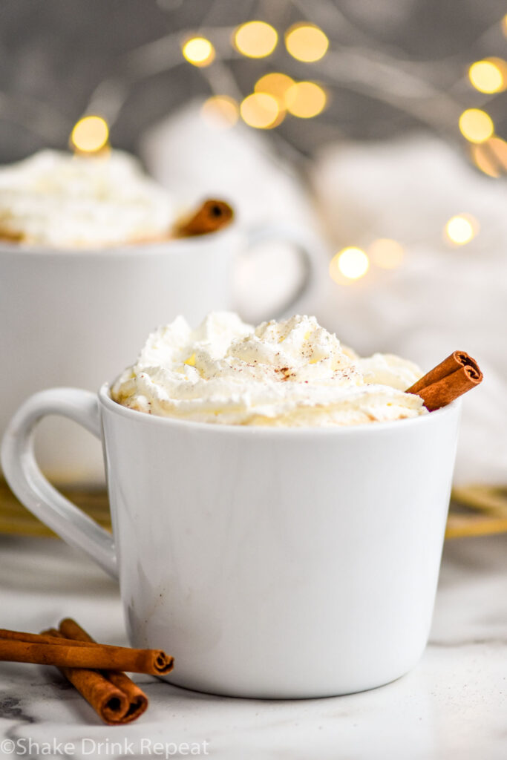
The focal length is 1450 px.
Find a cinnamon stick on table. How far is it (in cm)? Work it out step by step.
Pixel: (109, 675)
Edges: (62, 620), (141, 714)
Size in the image = √((141 − 62)² + (714 − 620)²) = 123 px
Physical size ≈ 3.0 cm
Distance from the camera = focal length × physical size / size in the image = 1450 × 3.0 / 123 = 35.4 cm
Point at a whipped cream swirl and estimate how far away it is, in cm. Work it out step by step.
Pixel: (263, 375)
Edges: (127, 369), (410, 384)
Size in the image = √((410 − 127)² + (384 − 369)²) = 283 px
Physical size ≈ 7.0 cm
Distance from the camera = focal length × physical size / size in the image = 1450 × 7.0 / 283 = 35.9 cm
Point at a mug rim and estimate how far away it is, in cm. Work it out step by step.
Pixel: (271, 431)
Edges: (100, 404), (453, 413)
Size in the image = √((453 − 100)² + (413 − 404)²) = 353 px
Physical size ≈ 8.4 cm
Distance from the camera = focal length × physical size / size in the image = 1450 × 8.4 / 353 = 34.5 cm
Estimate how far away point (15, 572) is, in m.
0.441
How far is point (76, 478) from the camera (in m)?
0.475
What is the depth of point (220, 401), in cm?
34.5
